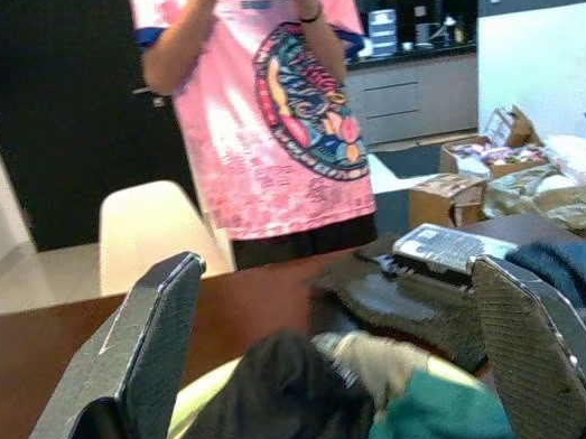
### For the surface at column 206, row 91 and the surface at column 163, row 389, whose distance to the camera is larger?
The surface at column 206, row 91

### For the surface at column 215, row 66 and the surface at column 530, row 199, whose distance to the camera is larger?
The surface at column 530, row 199

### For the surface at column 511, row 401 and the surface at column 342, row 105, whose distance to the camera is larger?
The surface at column 342, row 105

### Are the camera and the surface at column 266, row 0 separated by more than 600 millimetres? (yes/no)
Yes

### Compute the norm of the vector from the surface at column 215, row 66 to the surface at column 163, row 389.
843 millimetres

